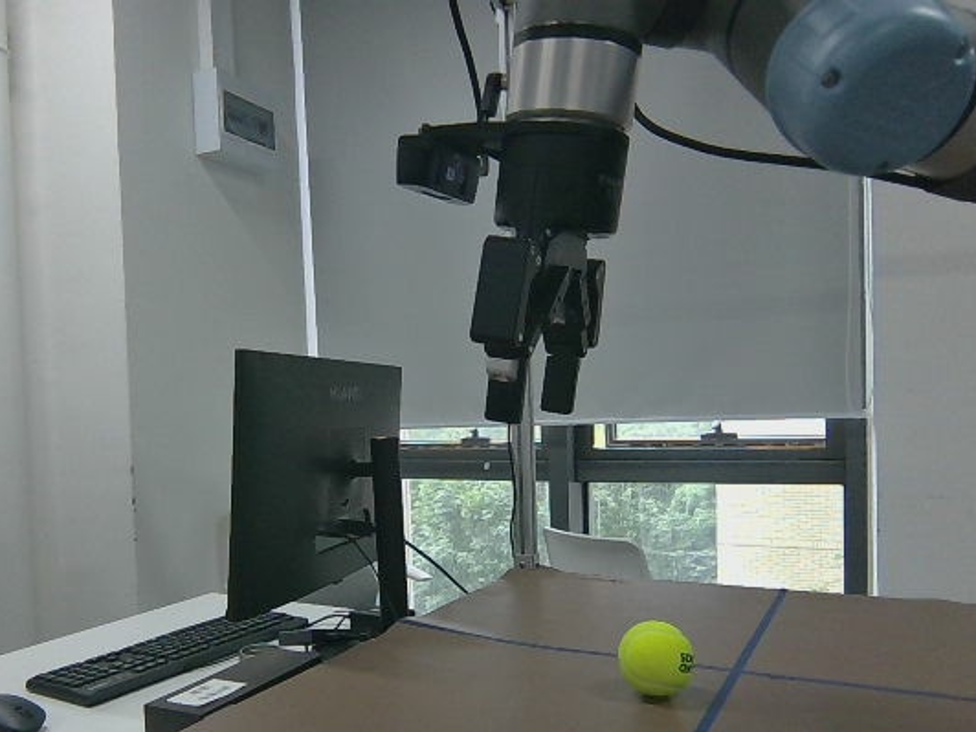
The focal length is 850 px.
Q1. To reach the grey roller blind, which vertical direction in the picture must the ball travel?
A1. Up

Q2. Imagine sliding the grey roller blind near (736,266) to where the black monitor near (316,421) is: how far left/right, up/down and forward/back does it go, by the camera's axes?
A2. 103.9 centimetres left, 46.0 centimetres down and 122.0 centimetres back

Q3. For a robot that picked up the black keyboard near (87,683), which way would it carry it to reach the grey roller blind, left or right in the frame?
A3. Right

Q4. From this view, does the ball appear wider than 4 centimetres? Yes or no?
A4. Yes

